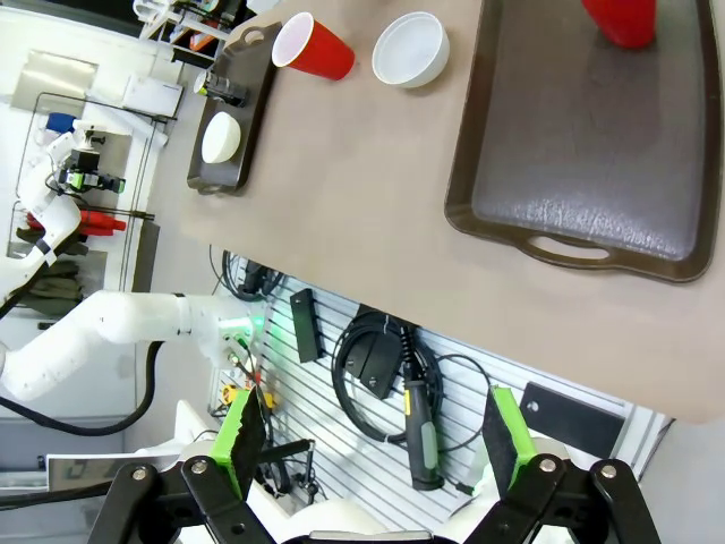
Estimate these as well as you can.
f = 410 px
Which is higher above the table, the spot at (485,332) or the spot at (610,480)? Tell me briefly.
Of the spot at (485,332) and the spot at (610,480), the spot at (610,480) is higher.

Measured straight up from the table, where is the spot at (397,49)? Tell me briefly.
Measured up from the table, the spot at (397,49) is at 2.3 cm.

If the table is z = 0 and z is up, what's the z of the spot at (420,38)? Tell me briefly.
The spot at (420,38) is 1.6 cm above the table.

